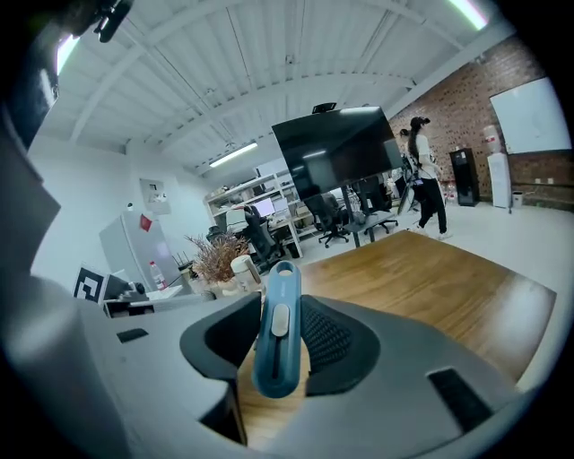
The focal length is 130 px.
the grey slider depth from viewpoint - 0.3 feet
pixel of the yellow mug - not in the image
point (240, 109)-to-point (192, 210) depth gap - 2.6 feet
blue utility knife in view - yes
